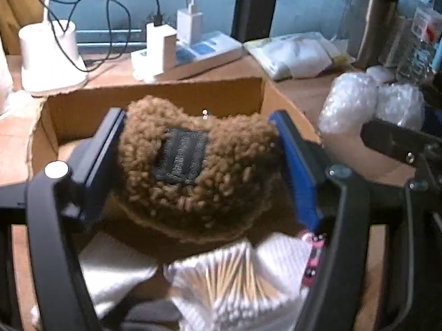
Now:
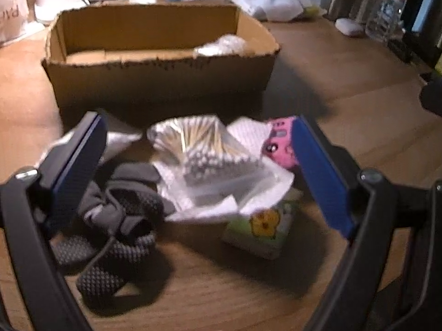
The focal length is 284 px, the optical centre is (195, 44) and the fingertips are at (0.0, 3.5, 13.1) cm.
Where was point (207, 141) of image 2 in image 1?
[239, 284]
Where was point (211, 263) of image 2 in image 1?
out of view
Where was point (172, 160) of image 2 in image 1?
[196, 300]
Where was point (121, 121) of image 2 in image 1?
[130, 247]
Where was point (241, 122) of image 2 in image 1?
[274, 240]
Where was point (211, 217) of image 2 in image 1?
out of view
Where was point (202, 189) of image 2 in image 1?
out of view
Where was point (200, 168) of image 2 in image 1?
[232, 322]
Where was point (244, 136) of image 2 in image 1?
[280, 263]
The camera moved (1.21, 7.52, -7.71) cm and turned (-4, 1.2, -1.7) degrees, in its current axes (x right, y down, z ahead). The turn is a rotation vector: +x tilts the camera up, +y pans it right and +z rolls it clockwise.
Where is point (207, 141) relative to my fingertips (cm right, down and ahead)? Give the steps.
Match in image 1: (239, 284)
Lens distortion: too large to triangulate
Estimated depth ~ 23.1 cm
Right of the camera ~ 1.1 cm
Down from the camera ~ 8.3 cm
From the fingertips = (right, down, depth) - fingertips = (1.1, 8.3, 23.1) - (0.0, 3.5, 13.1) = (1.1, 4.8, 10.0) cm
Between the fingers? no
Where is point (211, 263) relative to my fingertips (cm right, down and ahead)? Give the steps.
Match in image 1: out of view, so can't triangulate
Estimated depth ~ 16.8 cm
Right of the camera ~ 1.3 cm
Down from the camera ~ 16.8 cm
From the fingertips = (right, down, depth) - fingertips = (1.3, 16.8, 16.8) - (0.0, 3.5, 13.1) = (1.3, 13.3, 3.7) cm
Between the fingers? no
